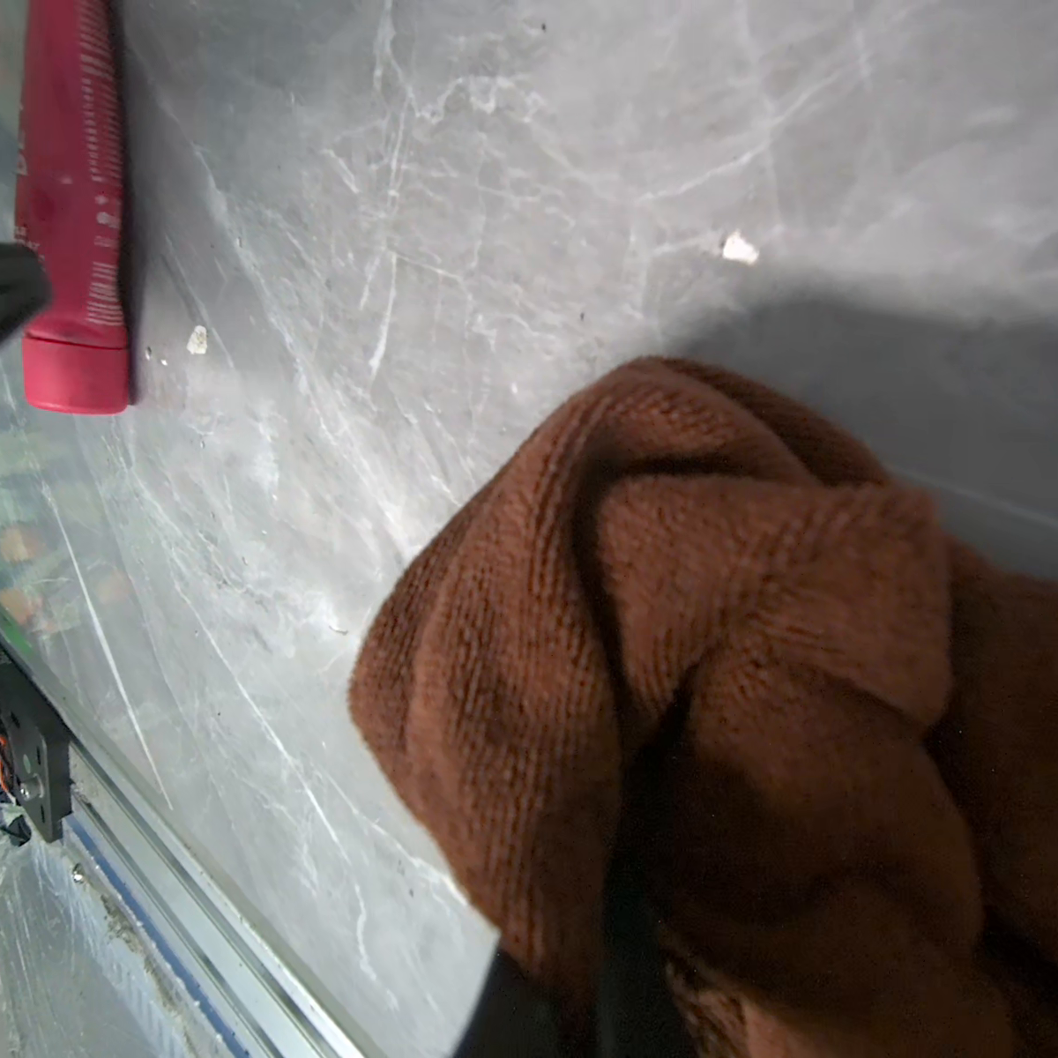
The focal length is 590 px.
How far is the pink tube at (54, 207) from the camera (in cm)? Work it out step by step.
Real size ≈ 3.5 cm
Edges: (16, 209), (121, 205)
Apparent size = √((121 - 16)² + (209 - 205)²) = 105 px
Depth = focal length · real size / apparent size = 590 · 3.5 / 105 = 19.7 cm
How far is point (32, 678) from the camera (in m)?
0.348
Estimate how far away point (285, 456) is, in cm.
17.3
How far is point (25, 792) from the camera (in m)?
0.323
